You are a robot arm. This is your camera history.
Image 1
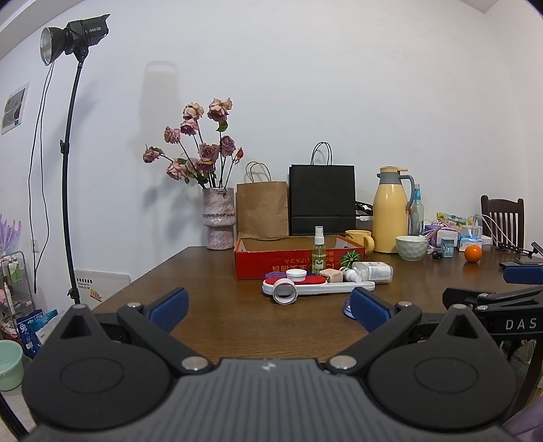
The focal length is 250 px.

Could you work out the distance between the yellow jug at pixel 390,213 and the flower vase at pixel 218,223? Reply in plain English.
Best guess: 63.7 cm.

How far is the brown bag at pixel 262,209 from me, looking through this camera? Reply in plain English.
It's about 100.5 cm away.

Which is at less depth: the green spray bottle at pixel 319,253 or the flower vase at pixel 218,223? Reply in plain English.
The green spray bottle is closer to the camera.

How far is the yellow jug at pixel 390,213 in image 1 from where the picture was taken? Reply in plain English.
Somewhere near 82.7 cm.

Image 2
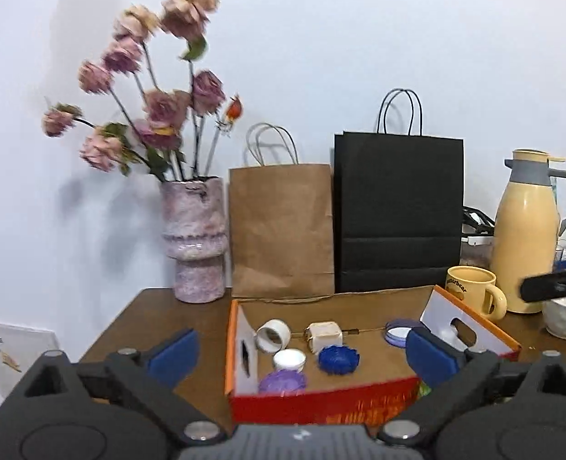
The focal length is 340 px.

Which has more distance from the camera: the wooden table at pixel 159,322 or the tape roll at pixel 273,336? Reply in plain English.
The wooden table is the more distant one.

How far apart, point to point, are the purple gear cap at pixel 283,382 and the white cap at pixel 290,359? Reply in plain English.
roughly 5.8 cm

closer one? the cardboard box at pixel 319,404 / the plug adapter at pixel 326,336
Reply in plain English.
I'd say the cardboard box.

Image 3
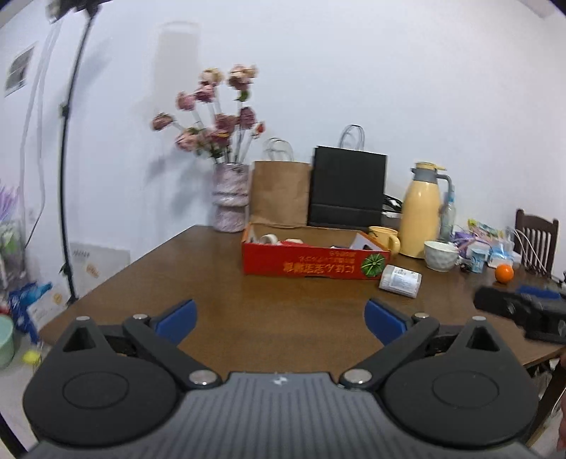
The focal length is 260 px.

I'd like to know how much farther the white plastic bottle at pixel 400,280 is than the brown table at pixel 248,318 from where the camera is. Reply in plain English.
Roughly 10.1 cm.

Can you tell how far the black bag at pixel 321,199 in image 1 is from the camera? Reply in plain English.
Maybe 95.4 cm.

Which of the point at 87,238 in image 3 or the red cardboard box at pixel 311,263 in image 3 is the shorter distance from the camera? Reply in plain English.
Looks like the red cardboard box at pixel 311,263 in image 3.

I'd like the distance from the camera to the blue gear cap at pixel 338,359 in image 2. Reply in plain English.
I'd say 41.3 cm.

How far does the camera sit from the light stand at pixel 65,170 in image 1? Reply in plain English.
Close to 71.6 cm.

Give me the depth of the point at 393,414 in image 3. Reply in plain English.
4.5 cm, roughly.

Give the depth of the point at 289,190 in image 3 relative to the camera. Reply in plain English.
Roughly 92.3 cm.

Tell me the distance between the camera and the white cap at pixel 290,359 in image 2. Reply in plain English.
I'd say 42.4 cm.

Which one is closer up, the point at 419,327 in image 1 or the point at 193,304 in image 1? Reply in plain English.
That would be the point at 419,327 in image 1.

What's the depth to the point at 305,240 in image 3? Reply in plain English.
Roughly 77.6 cm.

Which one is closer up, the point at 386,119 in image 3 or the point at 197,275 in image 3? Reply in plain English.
Going with the point at 197,275 in image 3.

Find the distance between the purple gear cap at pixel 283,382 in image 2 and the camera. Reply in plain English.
Roughly 36.8 cm.

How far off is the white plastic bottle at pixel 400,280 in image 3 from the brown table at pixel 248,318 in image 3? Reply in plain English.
My estimate is 31.1 cm.

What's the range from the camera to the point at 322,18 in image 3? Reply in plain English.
Somewhere near 82.0 cm.

